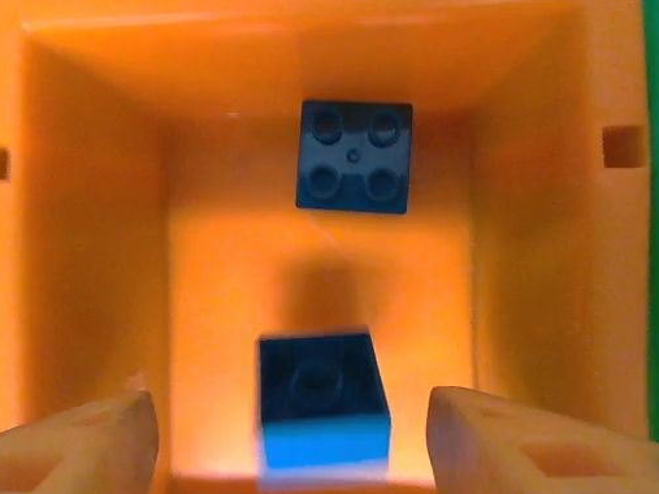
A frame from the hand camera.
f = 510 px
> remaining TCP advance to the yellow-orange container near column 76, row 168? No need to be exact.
Close to 4 cm.
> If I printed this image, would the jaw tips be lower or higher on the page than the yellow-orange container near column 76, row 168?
In the image, the jaw tips appear lower than the yellow-orange container near column 76, row 168.
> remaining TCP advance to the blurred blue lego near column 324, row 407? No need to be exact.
Close to 2 cm.
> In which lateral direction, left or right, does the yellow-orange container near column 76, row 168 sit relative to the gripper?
left
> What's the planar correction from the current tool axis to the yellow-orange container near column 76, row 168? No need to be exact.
Shift 5 cm to the left and 3 cm up.
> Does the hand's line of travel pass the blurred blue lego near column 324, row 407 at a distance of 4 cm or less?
yes
